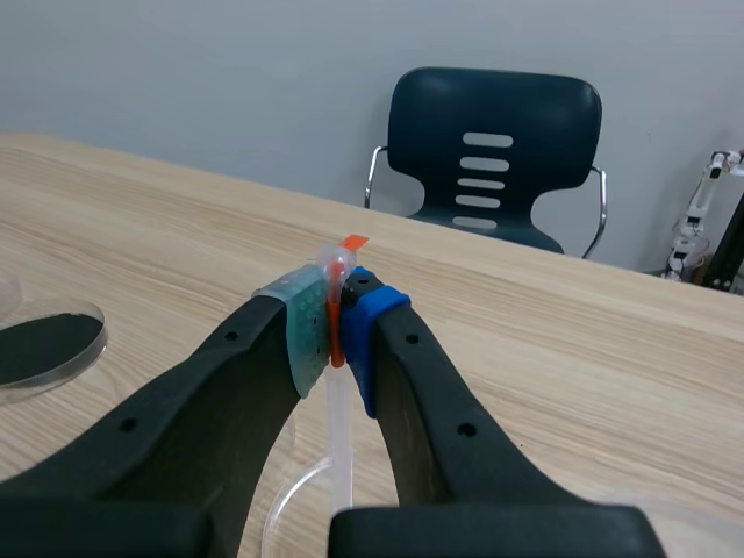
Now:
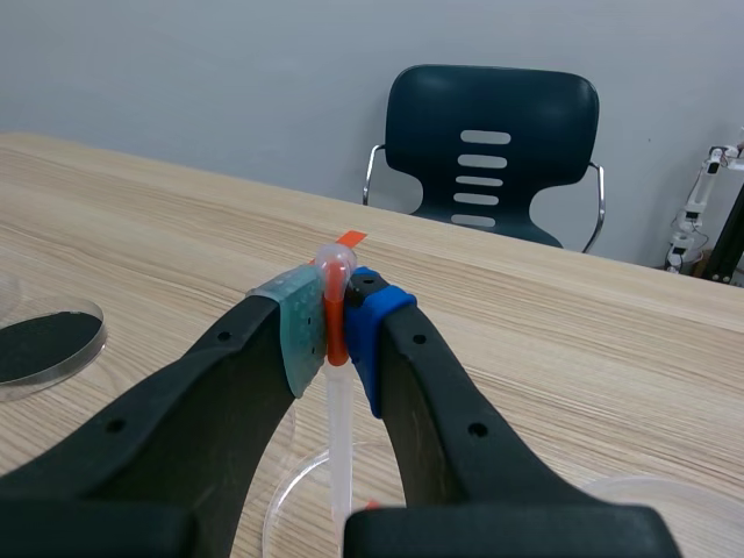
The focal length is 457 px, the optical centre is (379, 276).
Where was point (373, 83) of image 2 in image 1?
[376, 84]
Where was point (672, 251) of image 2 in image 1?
[673, 256]
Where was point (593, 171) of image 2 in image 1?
[595, 175]
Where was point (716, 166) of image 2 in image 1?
[718, 171]
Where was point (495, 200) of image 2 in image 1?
[497, 203]
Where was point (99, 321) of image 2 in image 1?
[100, 323]
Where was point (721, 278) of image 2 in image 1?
[722, 283]
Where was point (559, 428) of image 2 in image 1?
[559, 437]
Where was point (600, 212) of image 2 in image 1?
[602, 216]
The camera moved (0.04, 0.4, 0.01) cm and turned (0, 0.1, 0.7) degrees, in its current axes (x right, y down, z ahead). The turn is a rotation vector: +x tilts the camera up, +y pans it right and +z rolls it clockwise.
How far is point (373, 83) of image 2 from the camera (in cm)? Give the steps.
In image 1: (376, 84)
Lens distortion: small
Corrected for the turn = (376, 84) rotated by (0, -0.1, -0.7) degrees = (373, 84)
Parallax in y = 84 - 83 = 1 px, too small to triangulate
Depth ≈ 99.5 cm
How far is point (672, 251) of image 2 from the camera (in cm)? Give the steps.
In image 1: (673, 256)
Lens distortion: small
Corrected for the turn = (673, 256) rotated by (0, -0.1, -0.7) degrees = (672, 252)
Parallax in y = 252 - 251 = 1 px, too small to triangulate
Depth ≈ 131.6 cm
